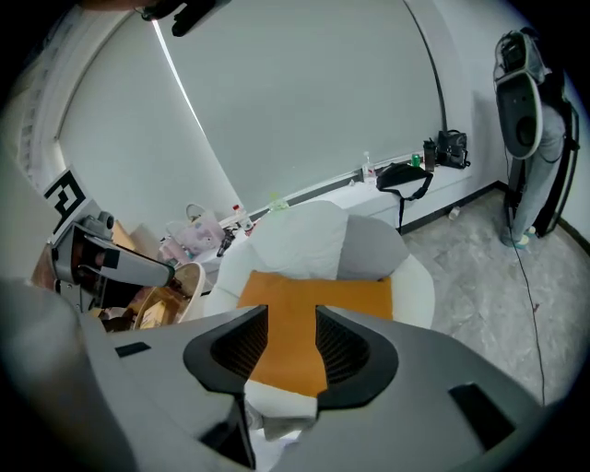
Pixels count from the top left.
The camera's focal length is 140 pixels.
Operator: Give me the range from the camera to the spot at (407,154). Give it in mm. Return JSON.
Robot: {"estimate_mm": 751}
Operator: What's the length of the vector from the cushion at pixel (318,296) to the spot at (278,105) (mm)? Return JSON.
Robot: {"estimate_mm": 883}
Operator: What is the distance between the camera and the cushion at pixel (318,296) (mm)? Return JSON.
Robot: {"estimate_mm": 408}
